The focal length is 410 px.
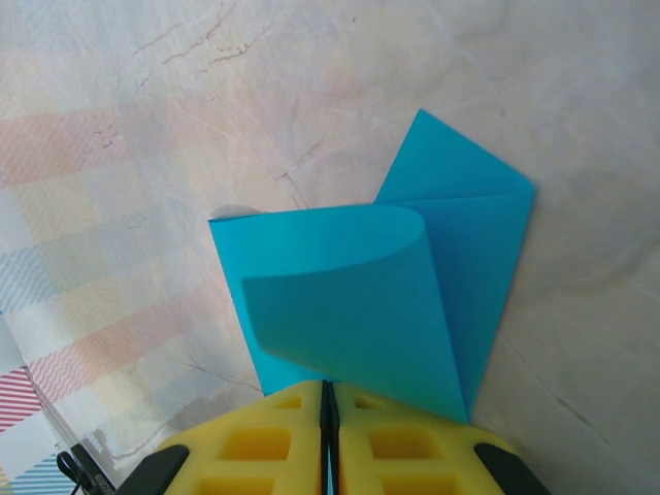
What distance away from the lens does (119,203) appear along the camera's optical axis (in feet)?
0.449

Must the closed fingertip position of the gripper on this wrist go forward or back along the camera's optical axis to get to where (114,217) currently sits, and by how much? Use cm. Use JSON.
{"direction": "forward", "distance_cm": 5.1}

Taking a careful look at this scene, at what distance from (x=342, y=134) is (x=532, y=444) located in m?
0.057

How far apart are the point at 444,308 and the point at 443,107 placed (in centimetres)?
2.9

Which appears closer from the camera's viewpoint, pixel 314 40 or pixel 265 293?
pixel 314 40

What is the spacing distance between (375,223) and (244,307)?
1.98 inches

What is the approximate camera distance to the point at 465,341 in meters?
0.062

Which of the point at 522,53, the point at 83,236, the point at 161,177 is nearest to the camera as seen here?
the point at 522,53

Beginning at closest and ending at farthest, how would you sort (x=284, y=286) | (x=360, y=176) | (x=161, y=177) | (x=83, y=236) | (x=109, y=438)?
1. (x=360, y=176)
2. (x=284, y=286)
3. (x=161, y=177)
4. (x=83, y=236)
5. (x=109, y=438)

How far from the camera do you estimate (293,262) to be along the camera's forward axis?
0.271 feet

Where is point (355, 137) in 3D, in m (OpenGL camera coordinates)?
(0.005, 0.018, -0.064)

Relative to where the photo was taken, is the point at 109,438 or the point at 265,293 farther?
the point at 109,438

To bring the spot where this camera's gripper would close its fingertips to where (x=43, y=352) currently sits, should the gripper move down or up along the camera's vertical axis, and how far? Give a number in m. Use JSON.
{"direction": "down", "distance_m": 0.067}

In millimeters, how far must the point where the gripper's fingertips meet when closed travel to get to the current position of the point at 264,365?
23

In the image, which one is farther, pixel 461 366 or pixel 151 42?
pixel 151 42

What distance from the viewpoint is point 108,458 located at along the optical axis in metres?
0.366

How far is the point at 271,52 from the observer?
6.9 cm

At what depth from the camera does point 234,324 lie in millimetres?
113

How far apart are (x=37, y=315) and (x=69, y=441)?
31.4 centimetres

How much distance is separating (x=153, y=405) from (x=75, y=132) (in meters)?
0.133

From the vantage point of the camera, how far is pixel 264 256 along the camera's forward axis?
89 mm

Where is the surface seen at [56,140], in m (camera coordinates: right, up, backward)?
(-0.105, 0.042, -0.157)

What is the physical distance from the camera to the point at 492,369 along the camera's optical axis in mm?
62

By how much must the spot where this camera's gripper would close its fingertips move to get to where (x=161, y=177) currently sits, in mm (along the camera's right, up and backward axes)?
(-46, 55, -18)

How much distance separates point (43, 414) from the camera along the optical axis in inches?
25.45

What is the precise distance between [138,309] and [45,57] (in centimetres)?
9.5

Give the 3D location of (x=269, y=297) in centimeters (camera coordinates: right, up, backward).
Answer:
(-1.3, -1.1, -9.2)
